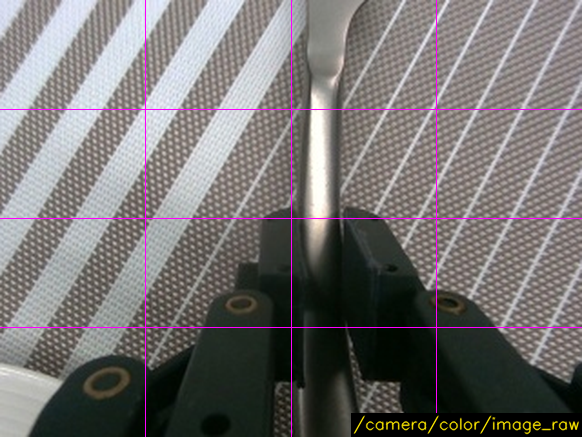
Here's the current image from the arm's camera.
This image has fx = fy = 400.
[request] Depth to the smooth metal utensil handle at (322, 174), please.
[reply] The depth of the smooth metal utensil handle at (322, 174) is 10.0 cm.
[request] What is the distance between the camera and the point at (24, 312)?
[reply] The point at (24, 312) sits 12.4 cm from the camera.
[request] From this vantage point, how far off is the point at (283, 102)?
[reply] The z-distance from the camera to the point at (283, 102) is 13.0 cm.
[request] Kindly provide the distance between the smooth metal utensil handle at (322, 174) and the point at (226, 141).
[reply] From the smooth metal utensil handle at (322, 174) to the point at (226, 141) it is 4.3 cm.
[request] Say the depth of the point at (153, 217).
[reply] From the look of it, the point at (153, 217) is 12.7 cm from the camera.
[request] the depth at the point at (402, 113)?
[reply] The point at (402, 113) is at a depth of 13.0 cm.
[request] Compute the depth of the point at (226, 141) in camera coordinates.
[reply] Measured from the camera, the point at (226, 141) is 12.9 cm away.
